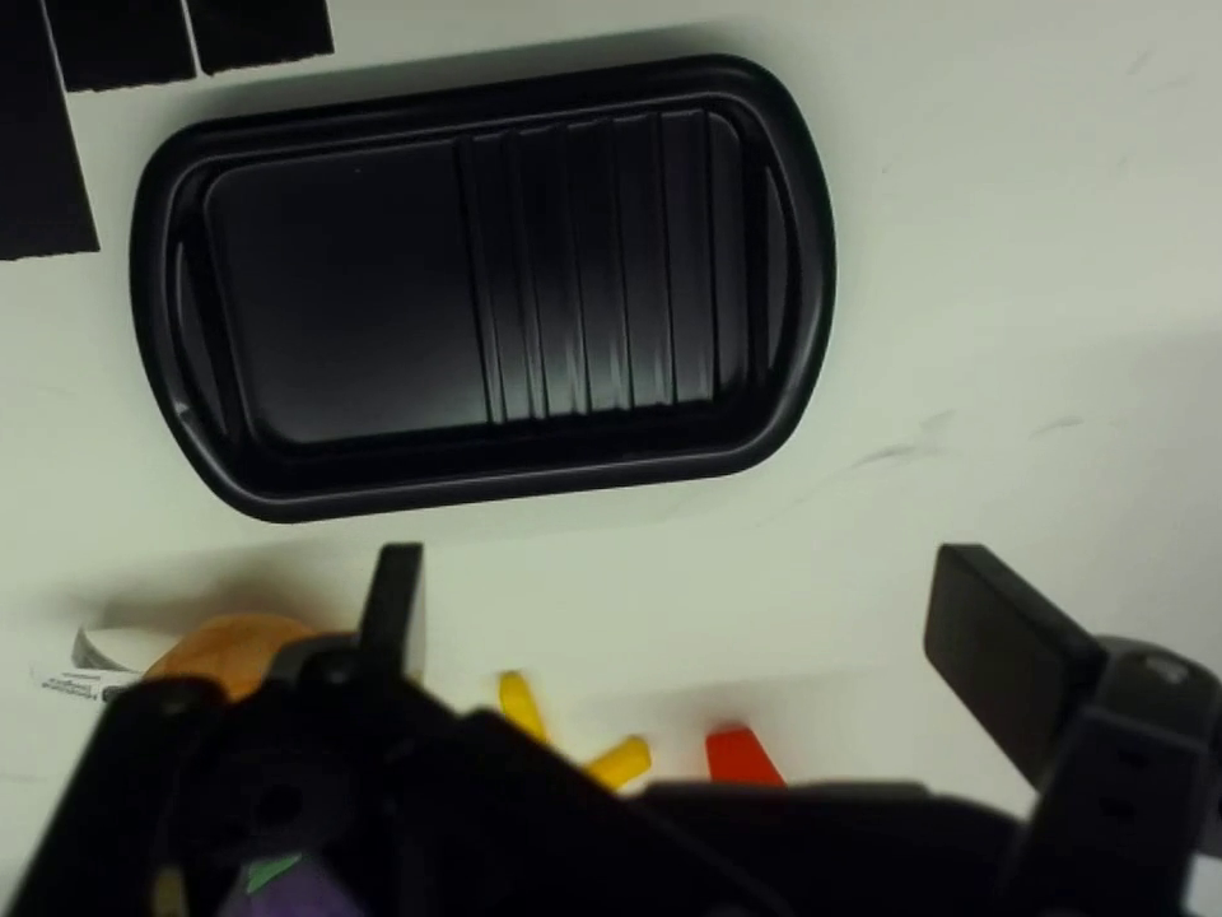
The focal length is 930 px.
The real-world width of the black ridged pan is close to 154 millimeters.
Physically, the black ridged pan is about 258 millimeters in length.
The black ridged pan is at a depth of 373 millimeters.
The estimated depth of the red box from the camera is 426 millimeters.
